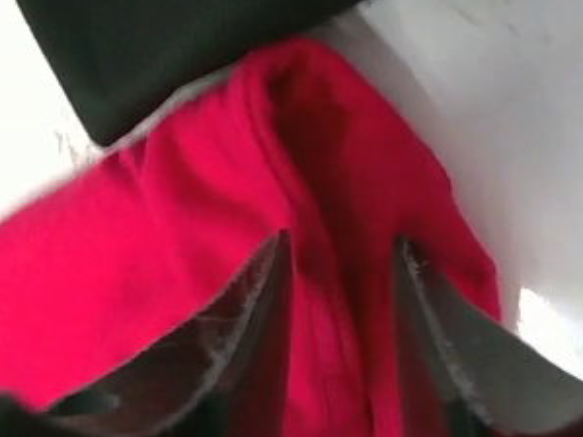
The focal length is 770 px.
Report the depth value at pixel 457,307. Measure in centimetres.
10.6 cm
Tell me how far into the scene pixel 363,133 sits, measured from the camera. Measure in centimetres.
14.4 cm
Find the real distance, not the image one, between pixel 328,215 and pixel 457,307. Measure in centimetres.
5.0 cm
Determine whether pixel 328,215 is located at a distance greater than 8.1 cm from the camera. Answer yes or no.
yes
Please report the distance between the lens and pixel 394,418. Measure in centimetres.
16.4 cm
